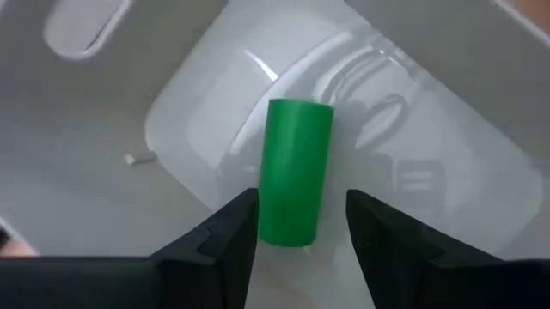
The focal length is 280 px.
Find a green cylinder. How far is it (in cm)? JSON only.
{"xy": [295, 172], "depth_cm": 12.0}
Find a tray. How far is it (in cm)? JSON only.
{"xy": [198, 147], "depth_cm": 15.1}
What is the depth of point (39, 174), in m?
0.100
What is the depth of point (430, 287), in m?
0.057
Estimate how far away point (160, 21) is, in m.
0.117
